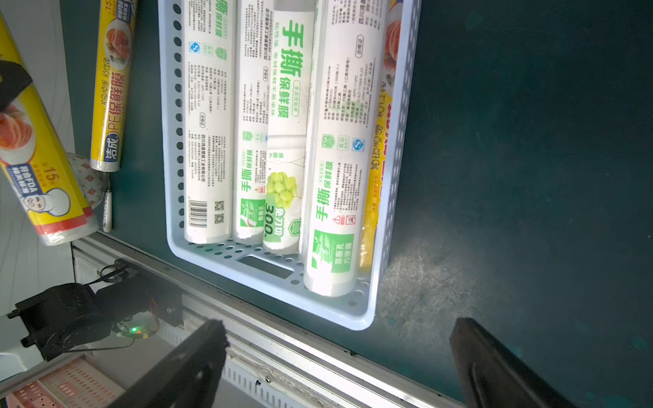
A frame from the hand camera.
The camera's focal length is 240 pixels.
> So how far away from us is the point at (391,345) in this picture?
Around 27 centimetres.
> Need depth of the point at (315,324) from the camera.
Estimated at 32 centimetres.
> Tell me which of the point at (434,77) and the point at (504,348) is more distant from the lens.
the point at (434,77)
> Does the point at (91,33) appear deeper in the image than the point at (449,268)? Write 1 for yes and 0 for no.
1
